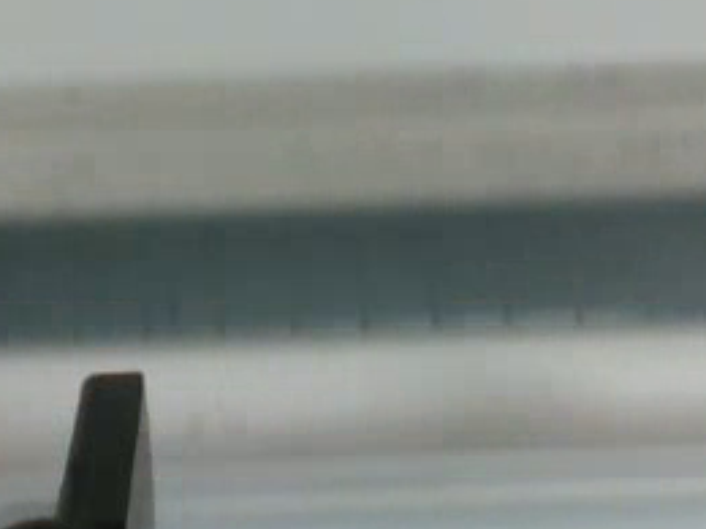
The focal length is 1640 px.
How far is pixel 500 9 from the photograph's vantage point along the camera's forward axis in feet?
0.933

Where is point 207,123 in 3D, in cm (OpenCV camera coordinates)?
(-2.5, -2.5, 28.4)

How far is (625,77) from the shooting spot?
0.284 metres

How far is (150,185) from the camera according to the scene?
29.8cm

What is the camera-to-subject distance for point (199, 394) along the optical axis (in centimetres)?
26.6

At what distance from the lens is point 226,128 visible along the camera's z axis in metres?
0.285

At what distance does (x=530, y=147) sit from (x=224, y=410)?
0.075 m

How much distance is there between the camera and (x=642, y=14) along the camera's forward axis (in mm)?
286

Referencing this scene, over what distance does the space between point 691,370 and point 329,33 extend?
0.082m

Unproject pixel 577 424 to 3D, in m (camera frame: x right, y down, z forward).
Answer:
(0.036, 0.026, 0.268)

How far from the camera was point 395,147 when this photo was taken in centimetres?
29.2

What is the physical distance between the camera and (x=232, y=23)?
0.919 ft

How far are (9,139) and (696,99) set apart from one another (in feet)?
0.392

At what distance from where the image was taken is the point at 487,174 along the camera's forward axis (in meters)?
0.300

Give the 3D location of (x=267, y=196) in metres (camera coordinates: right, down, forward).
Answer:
(-0.016, -0.013, 0.302)
